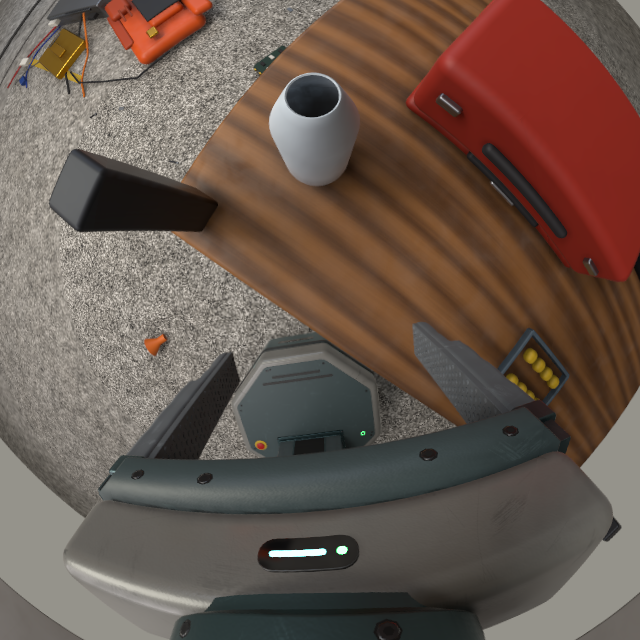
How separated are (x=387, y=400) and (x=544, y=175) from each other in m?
1.216

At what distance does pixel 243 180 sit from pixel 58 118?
1774mm

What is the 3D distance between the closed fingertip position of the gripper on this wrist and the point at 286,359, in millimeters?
802

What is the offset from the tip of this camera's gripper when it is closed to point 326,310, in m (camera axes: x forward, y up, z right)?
(0.197, 0.037, 0.006)

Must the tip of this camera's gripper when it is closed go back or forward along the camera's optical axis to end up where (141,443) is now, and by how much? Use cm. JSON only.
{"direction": "back", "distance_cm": 10.5}

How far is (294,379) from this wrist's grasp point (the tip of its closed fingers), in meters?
0.825

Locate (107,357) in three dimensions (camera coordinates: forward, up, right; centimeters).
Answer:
(128.4, -19.9, -112.6)

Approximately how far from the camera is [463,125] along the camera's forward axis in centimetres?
25.8

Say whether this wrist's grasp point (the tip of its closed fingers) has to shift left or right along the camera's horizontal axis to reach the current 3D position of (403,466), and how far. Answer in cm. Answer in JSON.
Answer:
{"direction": "right", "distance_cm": 1.7}

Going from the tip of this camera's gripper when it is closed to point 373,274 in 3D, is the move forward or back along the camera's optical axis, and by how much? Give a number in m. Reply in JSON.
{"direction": "forward", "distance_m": 0.183}

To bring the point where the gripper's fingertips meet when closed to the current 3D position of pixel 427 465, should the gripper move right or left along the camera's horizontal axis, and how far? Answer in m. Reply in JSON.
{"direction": "right", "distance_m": 0.023}

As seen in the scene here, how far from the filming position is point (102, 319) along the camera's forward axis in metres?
1.229

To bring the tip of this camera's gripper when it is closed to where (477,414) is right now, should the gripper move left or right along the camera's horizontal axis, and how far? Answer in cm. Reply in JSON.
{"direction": "right", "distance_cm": 6.3}

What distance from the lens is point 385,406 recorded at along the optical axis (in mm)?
1328

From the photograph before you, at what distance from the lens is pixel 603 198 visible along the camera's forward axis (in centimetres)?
20.6

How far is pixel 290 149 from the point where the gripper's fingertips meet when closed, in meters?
0.174

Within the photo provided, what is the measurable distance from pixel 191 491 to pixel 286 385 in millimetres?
973

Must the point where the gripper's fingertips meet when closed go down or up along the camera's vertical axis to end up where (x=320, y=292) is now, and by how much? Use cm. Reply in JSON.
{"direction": "up", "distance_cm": 6.1}

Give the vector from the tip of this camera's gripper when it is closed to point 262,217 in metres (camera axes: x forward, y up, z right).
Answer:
(0.164, 0.159, -0.079)

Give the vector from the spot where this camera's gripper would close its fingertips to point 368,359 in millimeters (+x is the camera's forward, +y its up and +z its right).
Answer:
(215, -33, 67)
